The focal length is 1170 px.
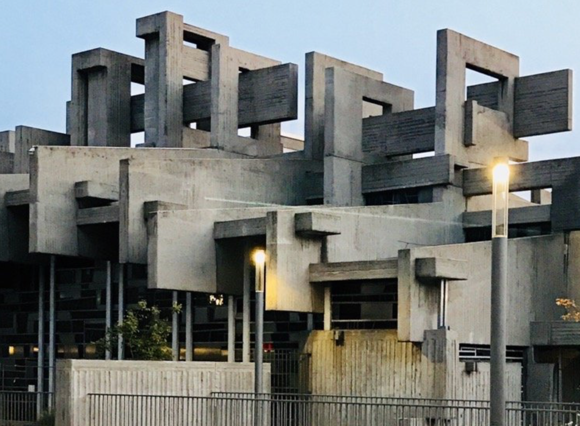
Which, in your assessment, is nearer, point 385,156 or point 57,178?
point 57,178

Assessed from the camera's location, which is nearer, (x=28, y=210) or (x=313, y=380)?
(x=313, y=380)

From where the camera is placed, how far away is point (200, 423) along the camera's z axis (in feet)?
89.0

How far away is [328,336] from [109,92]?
18.8 meters

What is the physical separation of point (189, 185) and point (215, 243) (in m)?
3.17

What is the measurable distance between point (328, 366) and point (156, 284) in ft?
16.8

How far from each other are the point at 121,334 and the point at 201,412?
296 inches

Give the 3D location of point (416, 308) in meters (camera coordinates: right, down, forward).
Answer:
(3.09, 2.32, 28.62)

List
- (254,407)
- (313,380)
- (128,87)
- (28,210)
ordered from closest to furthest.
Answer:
(254,407)
(313,380)
(28,210)
(128,87)

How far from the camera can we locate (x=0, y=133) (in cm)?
5694

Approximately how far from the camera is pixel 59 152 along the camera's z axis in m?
35.2

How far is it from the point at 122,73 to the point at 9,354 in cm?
1234

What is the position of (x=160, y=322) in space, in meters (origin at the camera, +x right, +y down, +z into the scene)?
(-3.75, 3.15, 33.88)

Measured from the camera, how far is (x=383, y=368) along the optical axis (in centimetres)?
3005

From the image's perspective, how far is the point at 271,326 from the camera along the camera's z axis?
3434 centimetres

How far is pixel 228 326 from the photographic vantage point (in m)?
35.1

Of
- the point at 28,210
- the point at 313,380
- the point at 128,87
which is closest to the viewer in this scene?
the point at 313,380

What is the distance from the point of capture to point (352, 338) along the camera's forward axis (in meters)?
30.9

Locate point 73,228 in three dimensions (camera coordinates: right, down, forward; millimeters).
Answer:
(-6547, 468, 35500)

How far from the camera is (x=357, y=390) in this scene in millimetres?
30422

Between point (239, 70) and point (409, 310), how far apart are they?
19375 millimetres

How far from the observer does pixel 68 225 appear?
3538cm

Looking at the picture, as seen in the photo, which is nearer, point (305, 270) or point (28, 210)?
point (305, 270)
